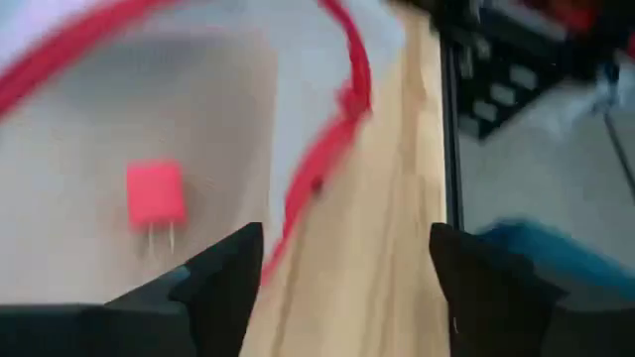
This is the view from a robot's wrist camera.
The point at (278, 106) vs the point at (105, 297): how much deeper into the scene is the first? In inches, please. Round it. 5 in
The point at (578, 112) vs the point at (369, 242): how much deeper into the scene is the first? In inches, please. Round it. 70 in
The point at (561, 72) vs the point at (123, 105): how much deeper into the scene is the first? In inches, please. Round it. 9 in
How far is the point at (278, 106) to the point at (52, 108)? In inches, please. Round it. 7 in
